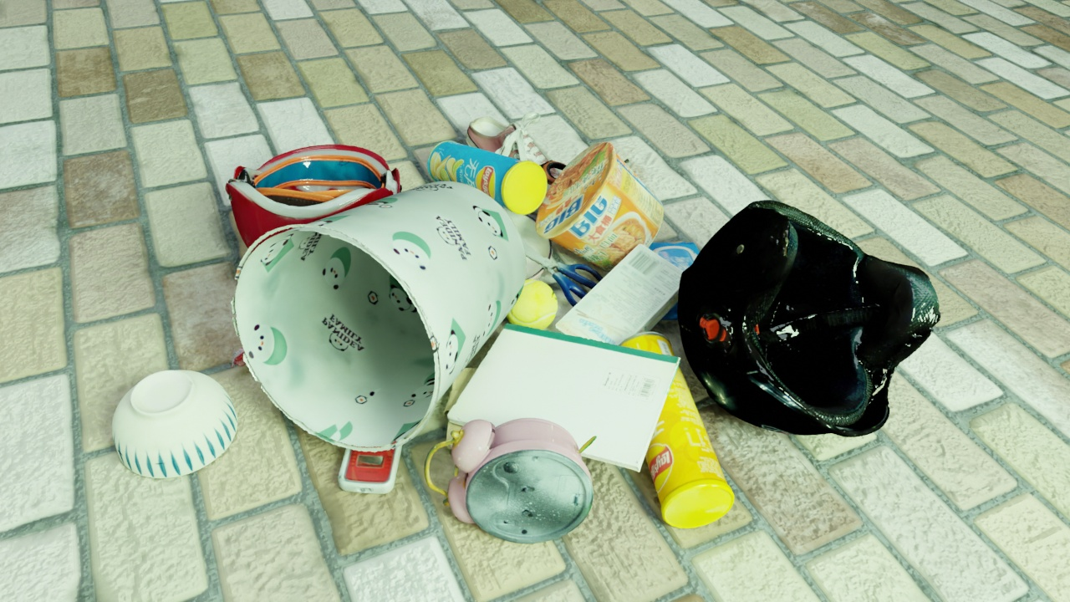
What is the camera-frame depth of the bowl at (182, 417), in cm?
77.2
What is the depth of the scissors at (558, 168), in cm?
113.6
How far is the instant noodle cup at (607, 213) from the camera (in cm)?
101.5
